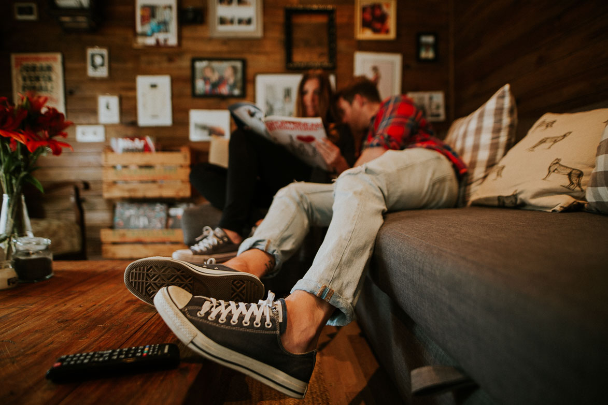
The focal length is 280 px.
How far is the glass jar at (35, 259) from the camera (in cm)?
81.0
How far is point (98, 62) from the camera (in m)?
2.11
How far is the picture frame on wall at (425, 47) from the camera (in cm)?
217.2
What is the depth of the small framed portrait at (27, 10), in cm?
206.8
